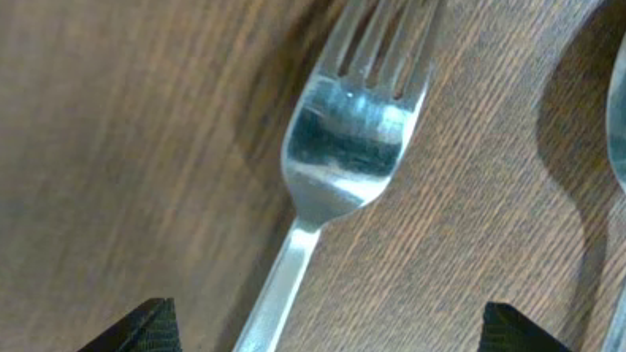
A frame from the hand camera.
Please tell me the depth of point (160,279) as seen from the camera. Give it in centimeters. Roughly is fine. Digits only.
15

Compute the depth of point (544,73) in camera coordinates. Give it in centimeters. Roughly is fine. Digits only.
12

Depth to point (72,227), please. Give it in centimeters. Roughly is fine. Digits only.
15

Point (160,279) to point (555,51), how far? Give it in centimeters. Roughly is fine. Digits only.
12

From where this photo was taken, how far away is point (241,107)? Give it in centimeters. Roughly is fine. Digits only.
13

depth from camera for point (555,51)
Give it in centimeters. Roughly is fine. Digits only.
12

Point (313,135) is how far from the camera? Give it in centimeters. Roughly is fine. Digits only.
13

